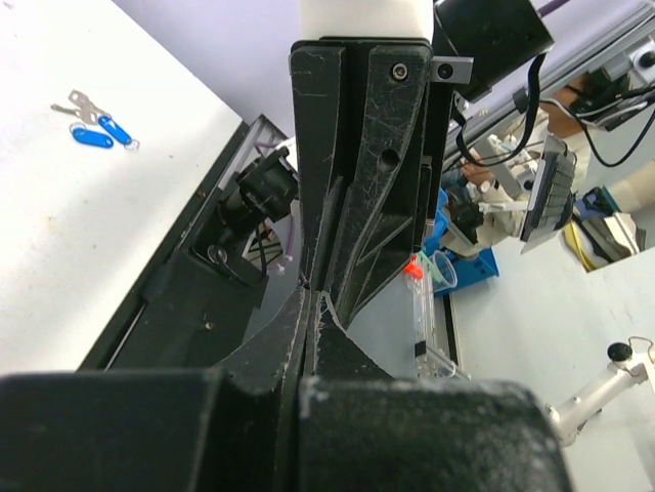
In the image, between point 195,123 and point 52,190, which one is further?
point 195,123

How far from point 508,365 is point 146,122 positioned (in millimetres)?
2302

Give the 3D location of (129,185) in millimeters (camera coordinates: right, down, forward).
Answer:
(-250, -84, 511)

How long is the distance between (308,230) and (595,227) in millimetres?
2809

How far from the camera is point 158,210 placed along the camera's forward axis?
526 millimetres

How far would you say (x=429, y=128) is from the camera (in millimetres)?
184

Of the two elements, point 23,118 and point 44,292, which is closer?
point 44,292

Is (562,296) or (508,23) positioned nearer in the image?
(508,23)

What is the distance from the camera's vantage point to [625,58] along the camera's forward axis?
2.035ft

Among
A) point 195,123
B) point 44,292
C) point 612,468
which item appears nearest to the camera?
point 44,292

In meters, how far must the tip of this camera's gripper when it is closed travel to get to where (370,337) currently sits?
0.61

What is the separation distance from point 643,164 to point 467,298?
4.608 ft

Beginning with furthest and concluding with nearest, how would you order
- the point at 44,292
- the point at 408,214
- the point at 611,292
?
1. the point at 611,292
2. the point at 44,292
3. the point at 408,214

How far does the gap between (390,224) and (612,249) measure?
2.66 m

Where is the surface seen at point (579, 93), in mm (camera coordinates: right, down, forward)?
(438, -269, 684)

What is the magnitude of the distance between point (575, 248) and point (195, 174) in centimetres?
249.6

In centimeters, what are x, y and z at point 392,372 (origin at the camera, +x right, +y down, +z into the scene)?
(12.3, 22.3, 73.8)

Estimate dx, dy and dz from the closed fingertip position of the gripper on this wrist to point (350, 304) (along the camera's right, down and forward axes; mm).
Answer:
(16, 6, 24)

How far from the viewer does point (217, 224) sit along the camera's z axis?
0.57 m

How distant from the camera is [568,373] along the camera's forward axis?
6.638 ft

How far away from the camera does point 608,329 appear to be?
2.03 metres

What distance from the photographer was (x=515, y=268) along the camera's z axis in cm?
267.1

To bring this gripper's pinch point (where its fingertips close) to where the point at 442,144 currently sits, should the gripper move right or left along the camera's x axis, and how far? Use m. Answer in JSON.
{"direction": "right", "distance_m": 0.059}

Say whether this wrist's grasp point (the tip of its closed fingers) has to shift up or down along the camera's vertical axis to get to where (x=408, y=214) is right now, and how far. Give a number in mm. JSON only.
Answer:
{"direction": "up", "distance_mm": 34}

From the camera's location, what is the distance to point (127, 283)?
1.473ft

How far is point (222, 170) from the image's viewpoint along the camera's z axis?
0.66 m

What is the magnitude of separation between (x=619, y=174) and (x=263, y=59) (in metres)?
2.90
